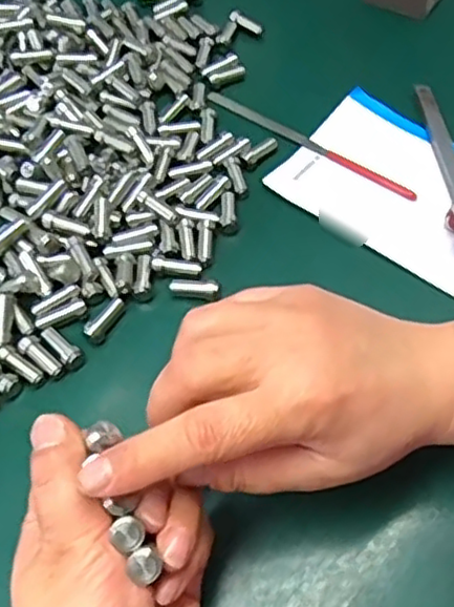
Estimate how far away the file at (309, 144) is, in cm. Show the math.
Edges: (208, 93), (417, 198)
True size: about 15.0 cm
Apparent size = sqrt((417 - 208)^2 + (198 - 93)^2) = 234 px
Focal length: about 690 px
Distance = focal length * true size / apparent size = 690 * 15.0 / 234 = 44.2 cm
